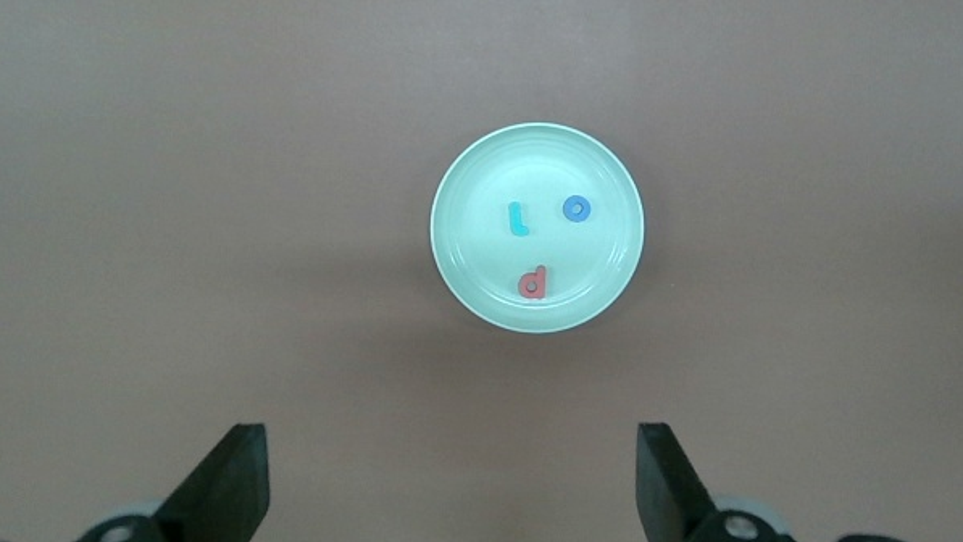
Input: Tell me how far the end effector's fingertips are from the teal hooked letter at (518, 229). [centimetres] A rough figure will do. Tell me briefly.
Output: Measured from the fingertips, the teal hooked letter at (518, 229) is 44 cm away.
